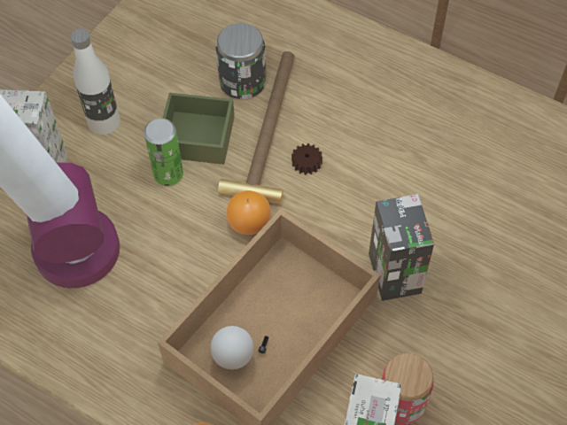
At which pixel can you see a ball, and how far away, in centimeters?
(232,347), 141.8 centimeters

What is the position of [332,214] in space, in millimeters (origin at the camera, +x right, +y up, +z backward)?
(85, -4, -1618)

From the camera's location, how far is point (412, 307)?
152.4 cm

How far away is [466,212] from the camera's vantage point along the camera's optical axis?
1.618 metres

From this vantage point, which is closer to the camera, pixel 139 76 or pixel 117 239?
pixel 117 239

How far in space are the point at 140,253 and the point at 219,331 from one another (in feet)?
0.750

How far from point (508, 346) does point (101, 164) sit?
2.523ft

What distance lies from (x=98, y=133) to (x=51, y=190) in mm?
362

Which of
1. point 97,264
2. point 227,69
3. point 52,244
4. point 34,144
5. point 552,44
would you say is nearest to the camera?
point 34,144

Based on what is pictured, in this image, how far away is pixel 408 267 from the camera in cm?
144.6

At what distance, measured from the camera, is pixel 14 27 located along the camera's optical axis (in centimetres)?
270.4

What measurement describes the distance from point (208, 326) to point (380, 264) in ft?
0.961

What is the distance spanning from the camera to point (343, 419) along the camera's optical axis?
1.427 m

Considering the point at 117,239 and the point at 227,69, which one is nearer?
the point at 117,239

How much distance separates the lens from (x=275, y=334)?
1498 mm

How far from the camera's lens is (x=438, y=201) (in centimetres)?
163.1

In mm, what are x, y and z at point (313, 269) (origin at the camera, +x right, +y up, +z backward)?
(49, -95, -1559)

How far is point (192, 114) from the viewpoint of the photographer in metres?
1.731

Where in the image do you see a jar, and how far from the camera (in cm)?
(411, 386), 133.7 cm
